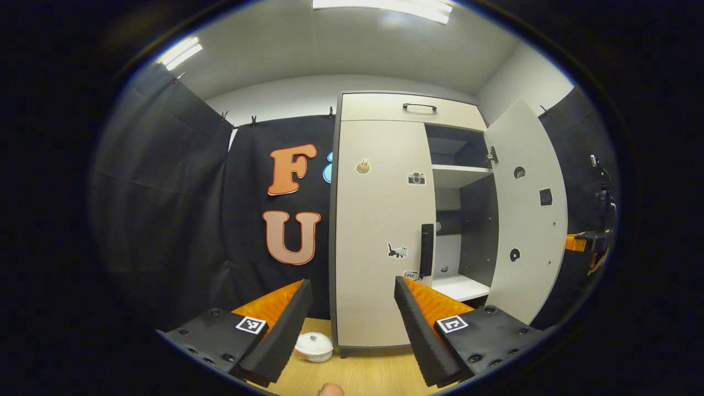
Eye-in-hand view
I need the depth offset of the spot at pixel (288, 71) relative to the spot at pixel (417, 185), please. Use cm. about 118.1 cm
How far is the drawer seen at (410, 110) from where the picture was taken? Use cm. about 49.4 cm
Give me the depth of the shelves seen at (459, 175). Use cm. about 51.4 cm
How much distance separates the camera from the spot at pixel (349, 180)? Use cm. about 46.8 cm
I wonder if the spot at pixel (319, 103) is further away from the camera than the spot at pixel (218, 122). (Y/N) Y
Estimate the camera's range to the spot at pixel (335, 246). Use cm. about 44.0 cm
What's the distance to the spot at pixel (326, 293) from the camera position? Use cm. about 86.6 cm
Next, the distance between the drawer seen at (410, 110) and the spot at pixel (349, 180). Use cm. about 34.4 cm
